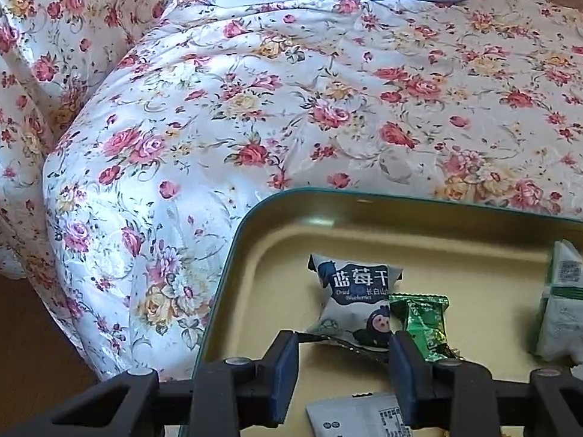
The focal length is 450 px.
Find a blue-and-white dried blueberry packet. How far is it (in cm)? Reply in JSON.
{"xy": [357, 291], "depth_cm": 21.5}
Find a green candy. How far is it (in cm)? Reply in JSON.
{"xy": [420, 313], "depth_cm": 22.2}
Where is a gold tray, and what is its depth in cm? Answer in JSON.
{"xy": [480, 256], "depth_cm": 26.0}
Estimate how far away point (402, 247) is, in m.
0.26
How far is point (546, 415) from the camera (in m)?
0.08
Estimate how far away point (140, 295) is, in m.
0.27
